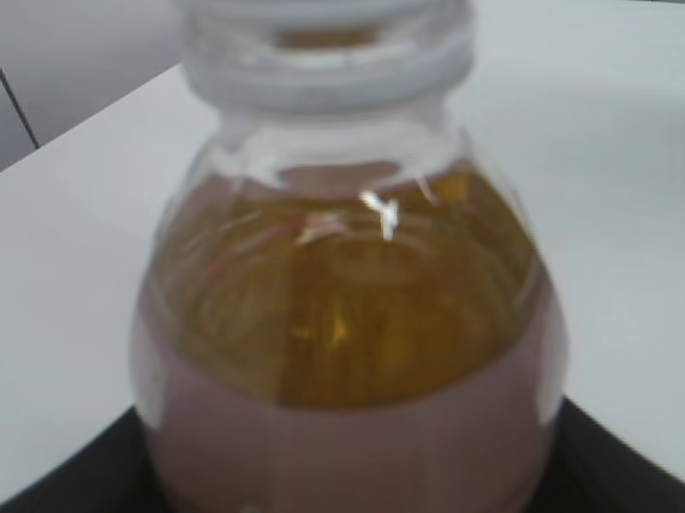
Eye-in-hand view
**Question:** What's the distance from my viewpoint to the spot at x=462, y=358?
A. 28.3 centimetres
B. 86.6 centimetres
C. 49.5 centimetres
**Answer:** A

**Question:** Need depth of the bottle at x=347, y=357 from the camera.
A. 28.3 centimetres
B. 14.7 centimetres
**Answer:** A

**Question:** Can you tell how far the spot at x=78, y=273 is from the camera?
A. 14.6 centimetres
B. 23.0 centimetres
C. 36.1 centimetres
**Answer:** C

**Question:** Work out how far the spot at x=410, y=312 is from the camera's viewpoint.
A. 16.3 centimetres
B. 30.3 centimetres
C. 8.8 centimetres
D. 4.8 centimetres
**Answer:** B

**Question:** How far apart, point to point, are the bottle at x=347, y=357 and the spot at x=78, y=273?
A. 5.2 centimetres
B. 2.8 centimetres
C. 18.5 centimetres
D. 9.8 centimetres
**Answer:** C

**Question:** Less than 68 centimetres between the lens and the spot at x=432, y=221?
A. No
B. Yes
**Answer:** B

